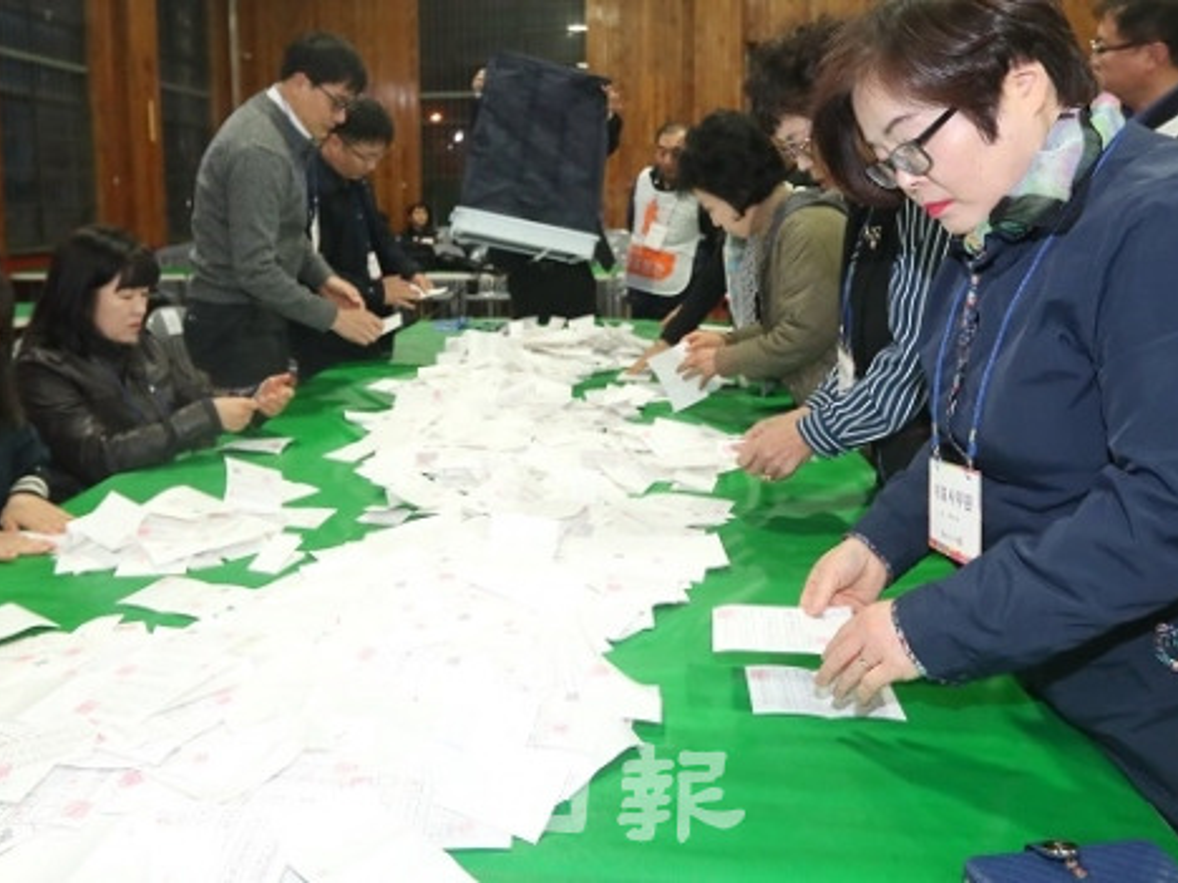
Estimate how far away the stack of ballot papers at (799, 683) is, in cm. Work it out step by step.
Edges: (713, 609), (905, 719)
Actual span ≈ 25.0 cm
Span in the image = √((905 - 713)² + (719 - 609)²) = 221 px
Focal length ≈ 1160 px
Depth = focal length · actual span / span in the image = 1160 · 25.0 / 221 = 131.2 cm
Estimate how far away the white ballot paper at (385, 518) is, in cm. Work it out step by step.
Edges: (359, 516), (411, 518)
Actual span ≈ 8.3 cm
Span in the image = √((411 - 359)² + (518 - 516)²) = 52 px
Depth = focal length · actual span / span in the image = 1160 · 8.3 / 52 = 185.2 cm
